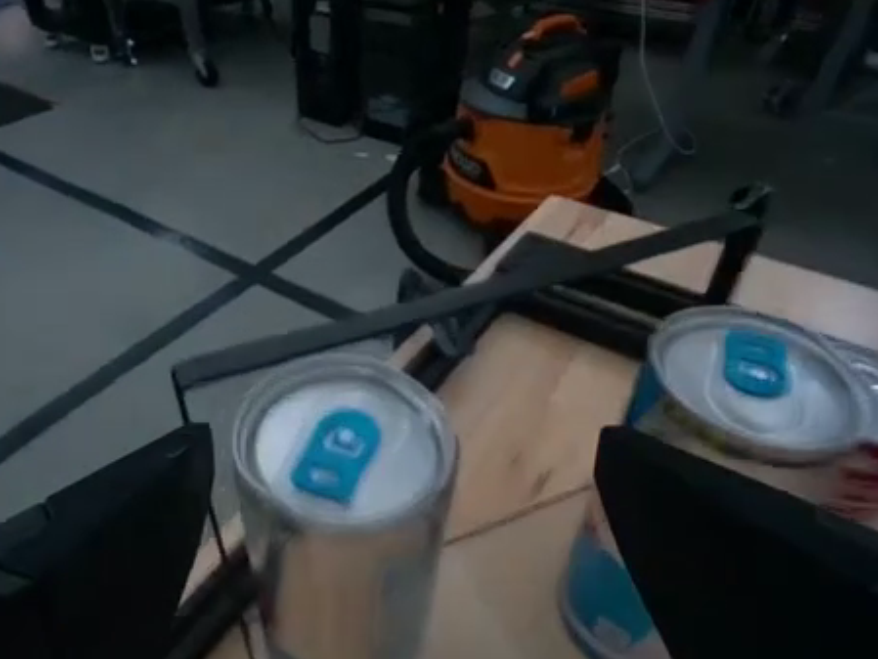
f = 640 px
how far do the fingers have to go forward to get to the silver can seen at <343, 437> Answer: About 3.9 cm, forward only.
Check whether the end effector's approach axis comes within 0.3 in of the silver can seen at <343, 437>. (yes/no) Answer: no
